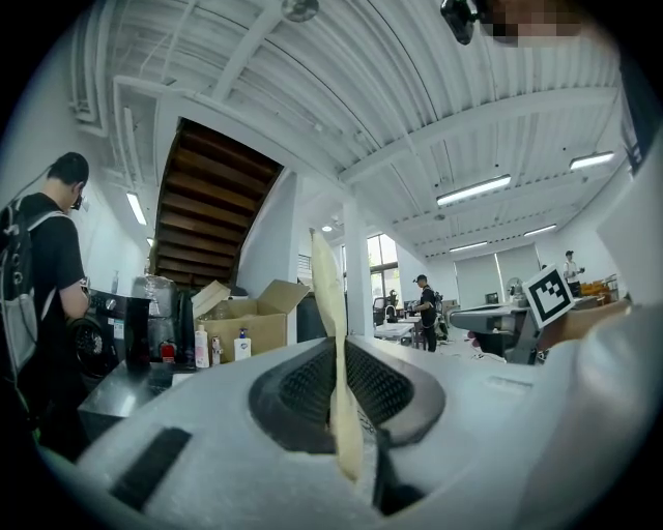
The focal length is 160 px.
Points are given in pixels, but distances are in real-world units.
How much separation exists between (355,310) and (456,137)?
2.405 meters

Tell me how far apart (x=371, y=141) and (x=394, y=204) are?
140.6 centimetres

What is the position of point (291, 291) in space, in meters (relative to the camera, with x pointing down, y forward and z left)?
(0.226, 1.199, 0.348)

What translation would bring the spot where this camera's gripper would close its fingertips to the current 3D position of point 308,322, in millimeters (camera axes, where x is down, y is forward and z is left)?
(553, 1405, 287)

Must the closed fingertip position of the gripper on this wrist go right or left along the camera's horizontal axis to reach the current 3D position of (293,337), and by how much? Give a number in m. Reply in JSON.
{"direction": "left", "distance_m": 0.372}

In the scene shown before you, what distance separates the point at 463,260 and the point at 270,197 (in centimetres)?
658.0

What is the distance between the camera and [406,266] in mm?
6015

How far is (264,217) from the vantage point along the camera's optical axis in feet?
6.843

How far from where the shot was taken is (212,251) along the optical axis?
1.951 metres

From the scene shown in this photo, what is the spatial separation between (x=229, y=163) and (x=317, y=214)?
18.084 ft

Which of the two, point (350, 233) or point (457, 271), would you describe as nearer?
point (350, 233)

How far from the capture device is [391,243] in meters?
6.223

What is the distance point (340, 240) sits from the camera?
7565 mm

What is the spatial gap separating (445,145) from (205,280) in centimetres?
391.6

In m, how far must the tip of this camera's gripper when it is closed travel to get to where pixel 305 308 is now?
1.531

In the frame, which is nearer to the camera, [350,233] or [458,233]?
[350,233]

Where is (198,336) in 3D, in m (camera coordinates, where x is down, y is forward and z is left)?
(0.360, 0.572, 0.665)

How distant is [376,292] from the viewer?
6.150 m

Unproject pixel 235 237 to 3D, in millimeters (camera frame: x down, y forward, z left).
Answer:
(-370, 2044, 1459)

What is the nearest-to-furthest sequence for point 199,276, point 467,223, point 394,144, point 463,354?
1. point 394,144
2. point 199,276
3. point 463,354
4. point 467,223

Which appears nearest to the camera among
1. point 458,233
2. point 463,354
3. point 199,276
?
point 199,276

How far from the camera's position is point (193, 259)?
185.1 cm

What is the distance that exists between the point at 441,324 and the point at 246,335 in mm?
3572

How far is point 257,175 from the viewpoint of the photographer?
164.2cm

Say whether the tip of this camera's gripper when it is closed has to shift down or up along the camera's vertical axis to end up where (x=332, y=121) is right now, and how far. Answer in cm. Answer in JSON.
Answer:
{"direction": "up", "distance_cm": 148.3}

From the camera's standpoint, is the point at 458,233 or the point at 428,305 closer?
the point at 428,305

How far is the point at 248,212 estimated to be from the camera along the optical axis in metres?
1.940
